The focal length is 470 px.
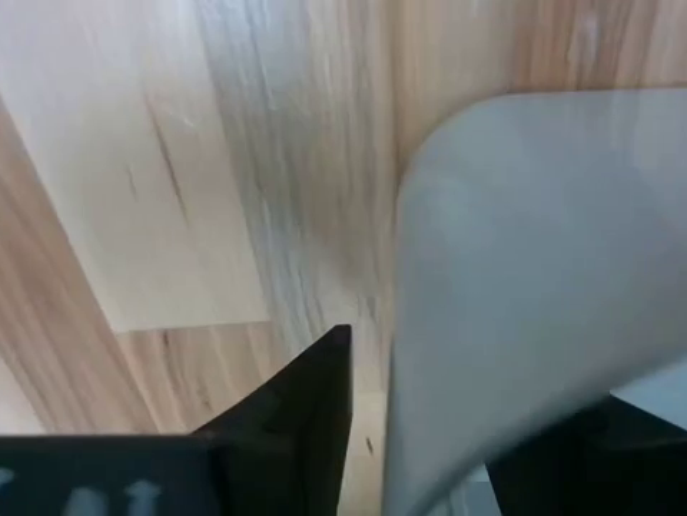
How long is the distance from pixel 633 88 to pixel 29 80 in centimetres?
12.3

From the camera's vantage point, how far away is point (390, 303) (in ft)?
0.397

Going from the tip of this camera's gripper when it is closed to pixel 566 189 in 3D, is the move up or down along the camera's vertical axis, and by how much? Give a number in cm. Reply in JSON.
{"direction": "up", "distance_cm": 3.4}

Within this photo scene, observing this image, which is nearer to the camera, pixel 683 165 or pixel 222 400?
pixel 683 165

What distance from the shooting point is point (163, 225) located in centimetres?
11.1

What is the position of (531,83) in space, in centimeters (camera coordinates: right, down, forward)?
(3.8, -3.5, 9.3)

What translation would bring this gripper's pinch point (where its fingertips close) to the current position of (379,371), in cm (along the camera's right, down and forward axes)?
(-0.4, 1.3, 2.4)

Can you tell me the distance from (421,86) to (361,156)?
0.063 feet

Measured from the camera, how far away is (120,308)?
0.407ft

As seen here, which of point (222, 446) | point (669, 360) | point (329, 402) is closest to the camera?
point (222, 446)

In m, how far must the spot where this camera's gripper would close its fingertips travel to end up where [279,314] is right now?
0.035

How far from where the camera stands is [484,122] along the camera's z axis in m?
0.093

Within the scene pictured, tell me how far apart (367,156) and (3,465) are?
82 millimetres

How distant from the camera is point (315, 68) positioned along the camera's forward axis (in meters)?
0.093

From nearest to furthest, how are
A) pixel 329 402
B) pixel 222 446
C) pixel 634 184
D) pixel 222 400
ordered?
pixel 222 446 < pixel 329 402 < pixel 634 184 < pixel 222 400

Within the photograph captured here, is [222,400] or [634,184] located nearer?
[634,184]

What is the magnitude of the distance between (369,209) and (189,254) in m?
0.046

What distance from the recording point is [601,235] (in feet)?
0.322

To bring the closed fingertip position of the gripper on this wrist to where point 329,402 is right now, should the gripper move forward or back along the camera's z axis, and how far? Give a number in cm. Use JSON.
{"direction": "back", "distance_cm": 3.5}

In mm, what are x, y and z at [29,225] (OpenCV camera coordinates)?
(-74, -8, 112)

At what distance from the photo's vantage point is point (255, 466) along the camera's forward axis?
43mm

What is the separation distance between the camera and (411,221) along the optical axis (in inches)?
4.08

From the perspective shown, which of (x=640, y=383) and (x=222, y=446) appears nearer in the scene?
(x=222, y=446)

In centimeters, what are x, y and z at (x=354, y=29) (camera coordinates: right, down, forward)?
(0.2, -4.4, 8.9)

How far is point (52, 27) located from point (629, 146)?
4.57 inches

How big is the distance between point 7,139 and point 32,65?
0.018m

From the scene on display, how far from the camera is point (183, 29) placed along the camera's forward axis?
0.296ft
